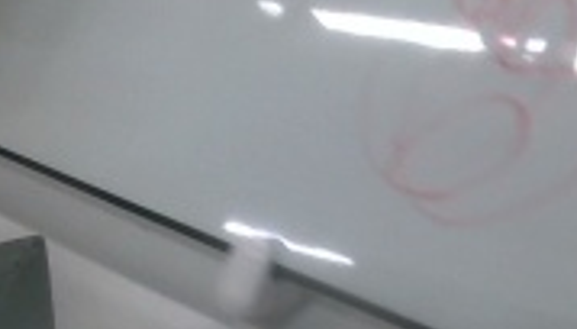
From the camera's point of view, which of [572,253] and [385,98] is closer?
[572,253]

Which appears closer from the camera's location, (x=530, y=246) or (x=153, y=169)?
(x=530, y=246)

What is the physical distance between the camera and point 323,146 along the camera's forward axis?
0.19 meters

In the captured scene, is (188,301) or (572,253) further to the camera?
(188,301)

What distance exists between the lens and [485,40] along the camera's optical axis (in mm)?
176

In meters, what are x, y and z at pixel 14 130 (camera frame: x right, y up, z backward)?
(-0.095, 0.011, -0.245)

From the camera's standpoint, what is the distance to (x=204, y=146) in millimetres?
207

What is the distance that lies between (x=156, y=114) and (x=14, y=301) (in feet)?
0.46

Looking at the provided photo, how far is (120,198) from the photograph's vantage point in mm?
219

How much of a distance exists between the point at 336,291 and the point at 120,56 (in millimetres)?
104

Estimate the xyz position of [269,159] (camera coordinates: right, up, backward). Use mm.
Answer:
(-5, 1, -197)

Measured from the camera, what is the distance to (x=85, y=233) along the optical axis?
250mm

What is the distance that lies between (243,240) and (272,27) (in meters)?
0.06

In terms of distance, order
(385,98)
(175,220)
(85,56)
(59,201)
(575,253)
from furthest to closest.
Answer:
(59,201) → (85,56) → (175,220) → (385,98) → (575,253)

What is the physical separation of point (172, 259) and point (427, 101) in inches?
4.12

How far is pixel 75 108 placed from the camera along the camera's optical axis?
0.23 meters

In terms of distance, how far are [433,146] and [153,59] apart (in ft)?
0.31

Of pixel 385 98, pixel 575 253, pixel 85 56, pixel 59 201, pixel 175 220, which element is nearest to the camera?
pixel 575 253

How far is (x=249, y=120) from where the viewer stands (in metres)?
0.20

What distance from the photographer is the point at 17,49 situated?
24.9 cm

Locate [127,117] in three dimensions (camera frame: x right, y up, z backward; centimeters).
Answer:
(-5.1, 1.4, -22.2)

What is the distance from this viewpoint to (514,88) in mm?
171

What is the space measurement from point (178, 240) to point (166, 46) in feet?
0.22
